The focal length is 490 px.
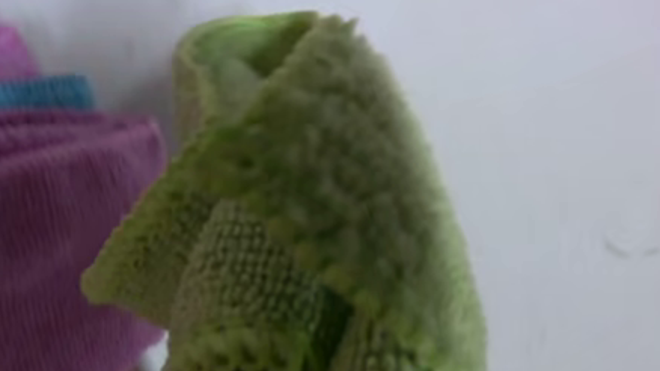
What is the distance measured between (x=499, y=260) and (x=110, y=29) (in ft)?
0.800

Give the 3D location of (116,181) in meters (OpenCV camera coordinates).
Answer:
(-0.090, -0.001, 0.216)

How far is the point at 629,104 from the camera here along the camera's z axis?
0.681ft

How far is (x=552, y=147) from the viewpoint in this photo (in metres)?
0.223

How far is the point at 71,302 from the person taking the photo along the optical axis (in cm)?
20.3

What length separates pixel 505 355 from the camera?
26.6 cm

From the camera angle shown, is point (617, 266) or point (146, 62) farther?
point (146, 62)

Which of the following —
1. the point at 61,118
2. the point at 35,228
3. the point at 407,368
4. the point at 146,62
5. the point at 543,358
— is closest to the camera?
the point at 407,368

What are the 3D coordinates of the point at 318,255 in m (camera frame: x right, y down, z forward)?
(-0.002, 0.010, 0.073)

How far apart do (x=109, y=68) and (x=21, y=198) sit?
4.73 inches

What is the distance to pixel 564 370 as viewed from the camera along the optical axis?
0.847 feet

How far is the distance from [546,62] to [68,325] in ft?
0.757

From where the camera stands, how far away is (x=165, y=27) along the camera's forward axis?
0.881 ft

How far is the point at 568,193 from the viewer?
22.7 centimetres

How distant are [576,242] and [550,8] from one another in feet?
0.365

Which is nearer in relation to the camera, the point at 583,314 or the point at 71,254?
the point at 71,254

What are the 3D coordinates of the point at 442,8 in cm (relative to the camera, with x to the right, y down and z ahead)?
(5.1, -8.0, 22.1)

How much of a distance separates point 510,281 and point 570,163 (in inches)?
2.74

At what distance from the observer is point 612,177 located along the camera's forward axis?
0.717 ft

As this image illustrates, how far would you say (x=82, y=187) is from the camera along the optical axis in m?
0.205

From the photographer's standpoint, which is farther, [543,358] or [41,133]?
[543,358]

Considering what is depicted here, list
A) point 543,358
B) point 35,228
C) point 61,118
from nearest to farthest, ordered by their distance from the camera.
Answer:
point 35,228 → point 61,118 → point 543,358

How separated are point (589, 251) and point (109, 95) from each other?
10.91 inches
